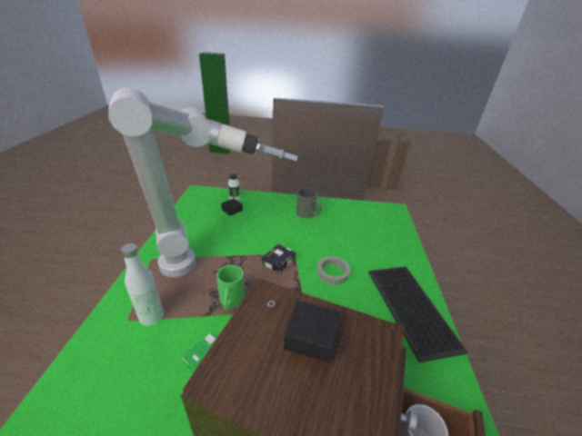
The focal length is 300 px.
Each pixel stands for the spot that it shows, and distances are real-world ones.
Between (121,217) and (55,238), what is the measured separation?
0.474m

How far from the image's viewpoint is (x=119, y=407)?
612 mm

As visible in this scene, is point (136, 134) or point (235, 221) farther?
point (235, 221)

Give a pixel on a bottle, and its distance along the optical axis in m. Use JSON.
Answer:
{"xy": [141, 287], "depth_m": 0.692}

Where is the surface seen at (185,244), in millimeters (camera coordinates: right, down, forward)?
(-300, 76, 860)

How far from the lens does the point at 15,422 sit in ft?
1.907

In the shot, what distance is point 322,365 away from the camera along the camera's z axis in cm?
47.7

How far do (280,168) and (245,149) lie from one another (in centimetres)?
164.6

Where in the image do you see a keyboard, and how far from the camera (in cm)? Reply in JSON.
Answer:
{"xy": [416, 315], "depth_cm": 81.3}

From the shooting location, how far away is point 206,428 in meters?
0.462

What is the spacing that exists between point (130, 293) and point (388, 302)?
66.4 centimetres

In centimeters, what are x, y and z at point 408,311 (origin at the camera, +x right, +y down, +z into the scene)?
(32.0, 25.3, 82.4)

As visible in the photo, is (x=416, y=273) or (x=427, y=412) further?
(x=416, y=273)

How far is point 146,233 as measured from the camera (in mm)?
2444

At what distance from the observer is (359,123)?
7.277ft

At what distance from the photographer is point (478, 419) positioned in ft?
1.754

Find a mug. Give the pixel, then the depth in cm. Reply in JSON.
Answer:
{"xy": [306, 203], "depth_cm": 115.4}

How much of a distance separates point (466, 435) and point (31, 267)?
2.608 metres

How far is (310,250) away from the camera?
1.038 metres

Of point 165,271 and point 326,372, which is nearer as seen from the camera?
point 326,372
